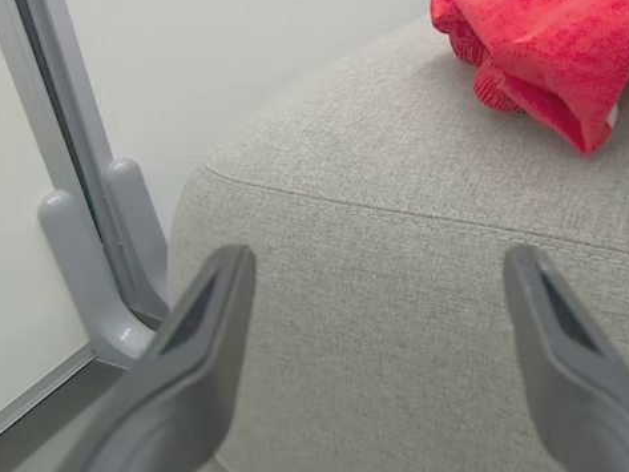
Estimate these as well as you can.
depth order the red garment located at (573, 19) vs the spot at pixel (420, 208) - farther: The spot at pixel (420, 208)
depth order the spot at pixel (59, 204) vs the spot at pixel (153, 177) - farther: The spot at pixel (153, 177)
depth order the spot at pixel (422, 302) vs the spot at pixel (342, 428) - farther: The spot at pixel (342, 428)
